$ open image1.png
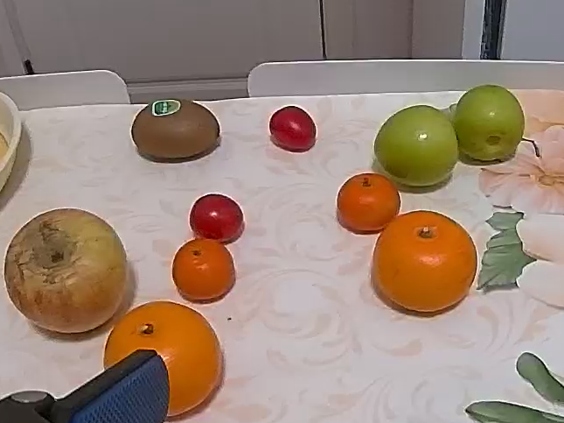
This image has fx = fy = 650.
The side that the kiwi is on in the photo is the left.
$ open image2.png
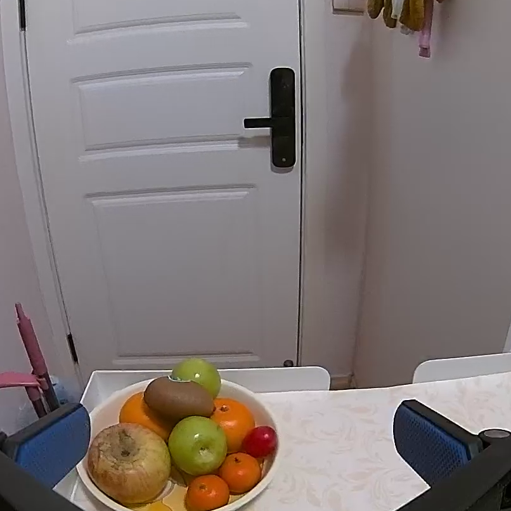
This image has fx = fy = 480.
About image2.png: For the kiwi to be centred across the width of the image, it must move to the right.
